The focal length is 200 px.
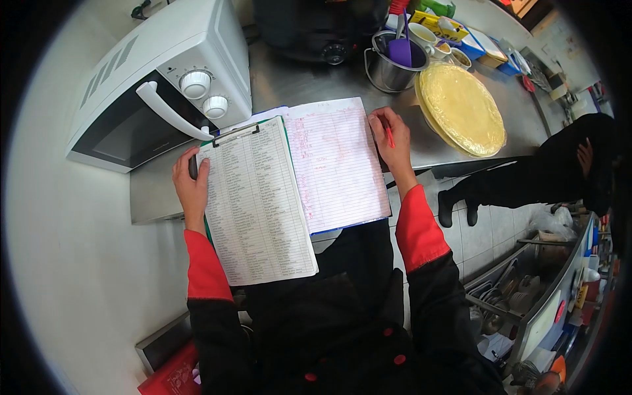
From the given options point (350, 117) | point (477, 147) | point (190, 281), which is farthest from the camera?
point (350, 117)

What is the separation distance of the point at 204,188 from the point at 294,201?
7.40 inches

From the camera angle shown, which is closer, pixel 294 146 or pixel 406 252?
pixel 406 252

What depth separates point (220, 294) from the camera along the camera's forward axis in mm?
329

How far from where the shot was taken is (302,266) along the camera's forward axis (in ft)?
1.29

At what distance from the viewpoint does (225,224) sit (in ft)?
1.31

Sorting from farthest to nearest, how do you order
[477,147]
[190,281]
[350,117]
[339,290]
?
1. [339,290]
2. [350,117]
3. [190,281]
4. [477,147]

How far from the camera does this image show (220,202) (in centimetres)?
39.7

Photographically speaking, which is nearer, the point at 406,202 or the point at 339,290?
the point at 406,202

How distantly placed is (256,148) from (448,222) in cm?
132.0

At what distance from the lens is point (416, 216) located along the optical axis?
336mm

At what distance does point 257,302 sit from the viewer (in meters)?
0.48

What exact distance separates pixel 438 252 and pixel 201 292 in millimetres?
453

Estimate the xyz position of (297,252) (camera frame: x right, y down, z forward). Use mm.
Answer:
(-37, 89, 393)

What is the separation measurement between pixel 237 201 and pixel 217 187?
2.27 inches

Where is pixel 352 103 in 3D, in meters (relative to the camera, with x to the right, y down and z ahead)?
(0.081, -0.232, 0.403)

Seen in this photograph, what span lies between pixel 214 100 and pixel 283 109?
15.7 centimetres

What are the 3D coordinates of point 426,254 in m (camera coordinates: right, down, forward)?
(0.197, 0.084, 0.319)

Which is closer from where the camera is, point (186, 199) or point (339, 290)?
point (186, 199)

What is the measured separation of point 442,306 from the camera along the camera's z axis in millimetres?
269

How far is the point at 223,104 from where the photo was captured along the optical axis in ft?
0.95

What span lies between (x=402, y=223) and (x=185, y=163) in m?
0.46

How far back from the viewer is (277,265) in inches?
15.63
